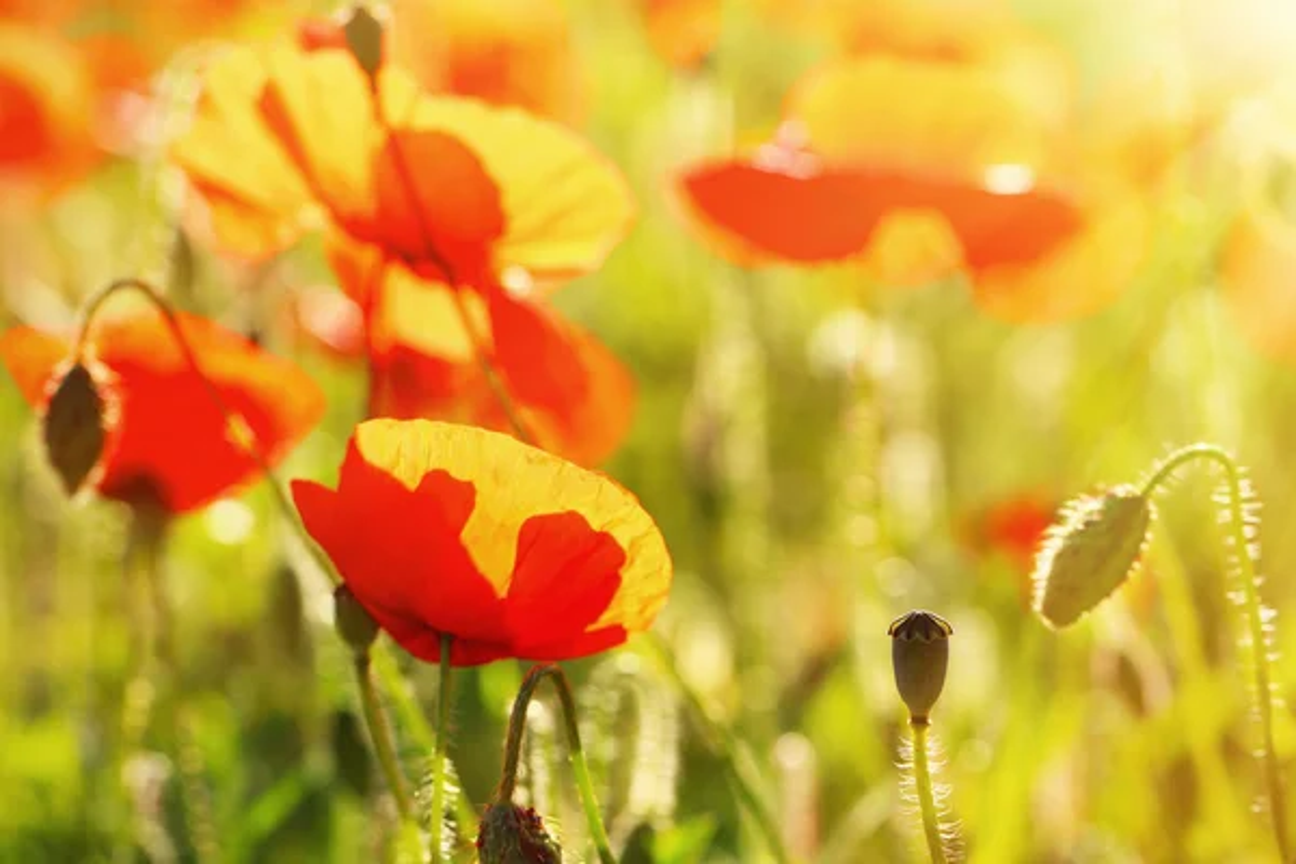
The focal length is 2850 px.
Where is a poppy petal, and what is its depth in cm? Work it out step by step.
Position in the image: (528, 497)
Opposite edges: (368, 422), (668, 582)
Apparent size = √((668 − 368)² + (582 − 422)²) = 340 px
True size ≈ 4.8 cm
Depth = focal length × true size / apparent size = 2850 × 4.8 / 340 = 40.2 cm
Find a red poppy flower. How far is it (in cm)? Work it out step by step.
Position in the image: (860, 204)
Opposite edges: (687, 195), (1076, 225)
Apparent size = √((1076 − 687)² + (225 − 195)²) = 390 px
True size ≈ 7.3 cm
Depth = focal length × true size / apparent size = 2850 × 7.3 / 390 = 53.3 cm
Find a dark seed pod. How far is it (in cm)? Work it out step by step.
Position in the image: (1091, 554)
Opposite edges: (1042, 616), (1139, 491)
Apparent size = √((1139 − 1042)² + (616 − 491)²) = 158 px
True size ≈ 2.4 cm
Depth = focal length × true size / apparent size = 2850 × 2.4 / 158 = 43.3 cm
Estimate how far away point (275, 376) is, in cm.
51.4
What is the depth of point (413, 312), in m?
0.534
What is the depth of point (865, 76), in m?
0.593
